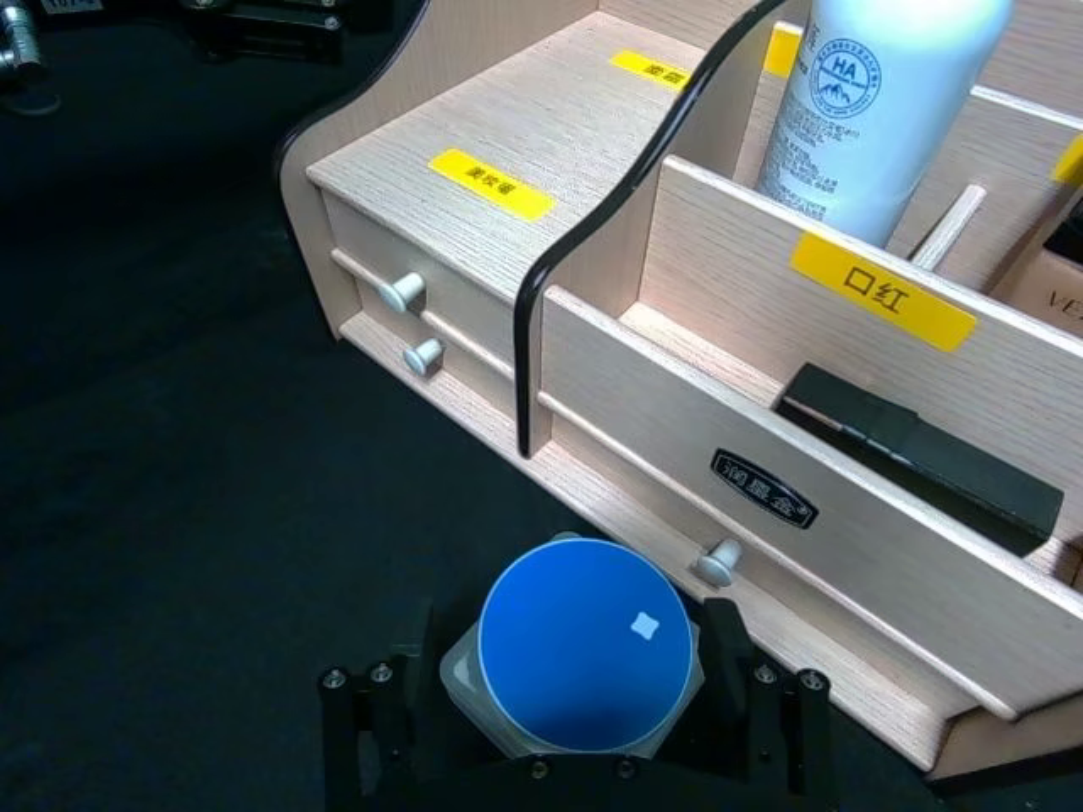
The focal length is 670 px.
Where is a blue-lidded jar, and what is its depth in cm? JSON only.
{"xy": [588, 640], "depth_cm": 16.5}
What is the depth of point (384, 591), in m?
0.227
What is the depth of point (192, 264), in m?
0.325
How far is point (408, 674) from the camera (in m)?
0.137
